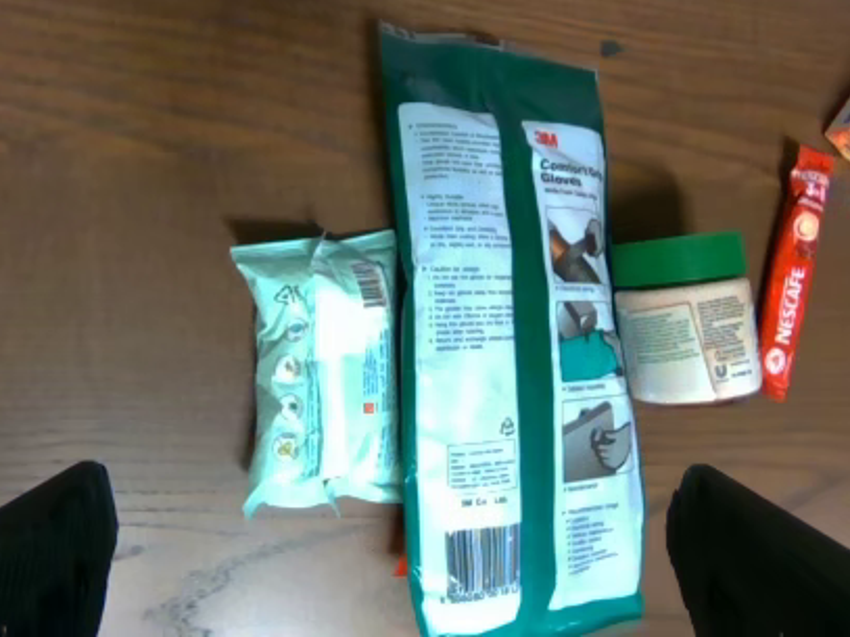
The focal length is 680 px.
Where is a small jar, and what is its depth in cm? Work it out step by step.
Pixel: (681, 282)
Edges: (675, 239), (697, 404)
Size in the image = sqrt((697 - 675)**2 + (404 - 239)**2) = 166 px
Actual size ~ 8.0 cm
Distance from the camera = focal length * actual size / size in the image = 680 * 8.0 / 166 = 32.8 cm
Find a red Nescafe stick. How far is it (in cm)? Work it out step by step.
Pixel: (807, 197)
Edges: (766, 393), (815, 151)
Size in the image = sqrt((815 - 766)**2 + (393 - 151)**2) = 247 px
Actual size ~ 15.3 cm
Distance from the camera = focal length * actual size / size in the image = 680 * 15.3 / 247 = 42.1 cm
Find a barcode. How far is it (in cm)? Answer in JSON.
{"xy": [481, 552], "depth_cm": 29.3}
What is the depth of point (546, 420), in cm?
31.1
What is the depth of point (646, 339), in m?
0.335
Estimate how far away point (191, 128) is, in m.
0.324
